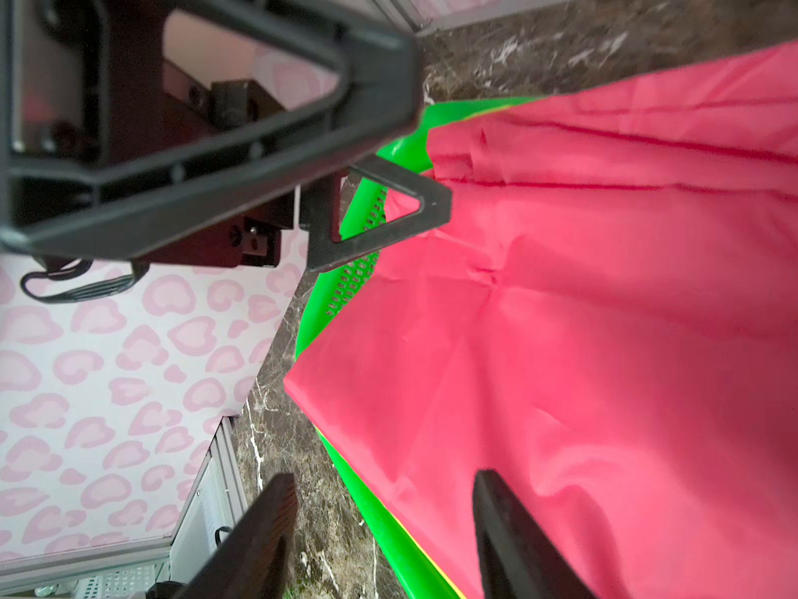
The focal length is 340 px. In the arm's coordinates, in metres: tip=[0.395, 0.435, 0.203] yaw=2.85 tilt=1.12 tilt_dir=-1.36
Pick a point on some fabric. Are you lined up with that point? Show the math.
Fabric: at (609, 341)
Where the gripper would land if lowered straight down: (512, 487)
Gap right in the image ≈ 0.050 m
Gap up in the image ≈ 0.049 m
Image right, in the arm's axes = (cos(yaw), sin(yaw)) = (cos(2.85), sin(2.85)) = (-0.958, 0.287)
Image up, in the arm's axes = (-sin(yaw), cos(yaw)) = (-0.287, -0.958)
Move = gap right * image right + gap up * image up = 0.050 * (-0.958, 0.287) + 0.049 * (-0.287, -0.958) = (-0.062, -0.033) m
New position = tip + move = (0.395, 0.435) + (-0.062, -0.033) = (0.333, 0.402) m
Length of the move = sqrt((-0.062)^2 + (-0.033)^2) = 0.070 m
Lined up (within 0.02 m)? 0.070 >= 0.02, so no
